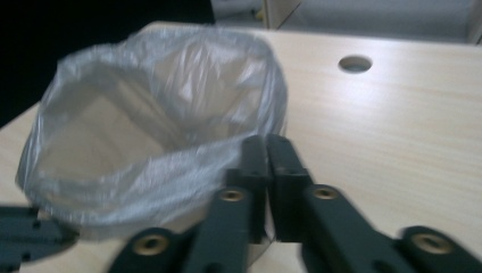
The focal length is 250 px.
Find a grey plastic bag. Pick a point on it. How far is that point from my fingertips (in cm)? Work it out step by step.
Where the fingertips would meet: pixel (260, 155), depth: about 11.2 cm
Grey plastic bag: pixel (156, 100), depth: about 17.5 cm
Ahead = object depth - fingertip depth = 17.5 - 11.2 = 6.3 cm
Right of the fingertips: about -6.8 cm
Down from the fingertips: about -3.4 cm
Total distance = sqrt(ahead^2 + right^2 + down^2) = sqrt(6.3^2 + (-6.8)^2 + (-3.4)^2) = 9.9 cm
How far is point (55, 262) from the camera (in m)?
0.265
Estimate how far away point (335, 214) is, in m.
0.061
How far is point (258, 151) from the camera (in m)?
0.093
